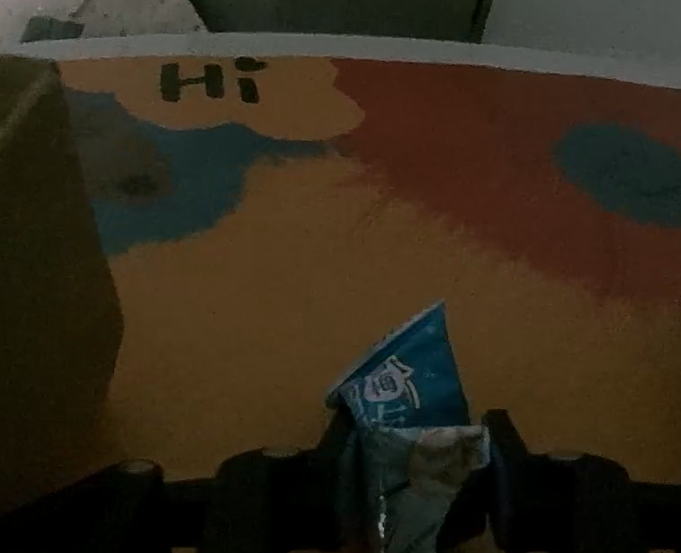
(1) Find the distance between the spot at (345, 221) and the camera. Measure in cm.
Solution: That's 25 centimeters.
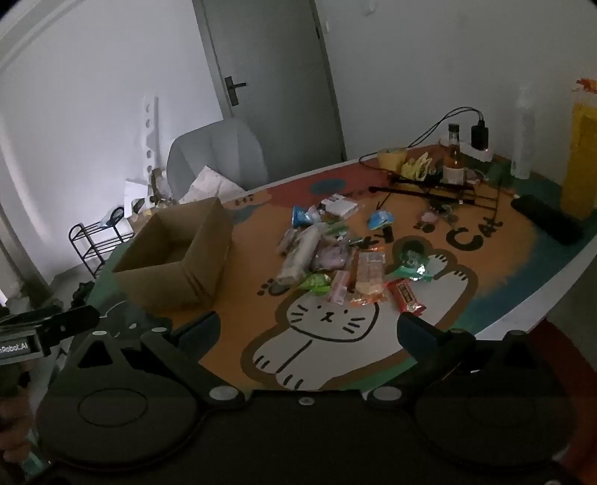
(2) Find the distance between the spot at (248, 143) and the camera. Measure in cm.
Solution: That's 117 centimeters.
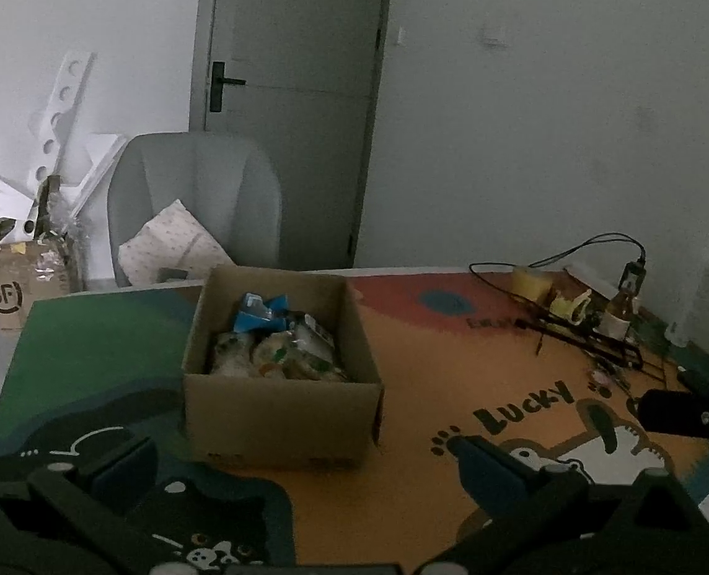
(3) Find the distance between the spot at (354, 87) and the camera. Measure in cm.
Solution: That's 206 centimeters.
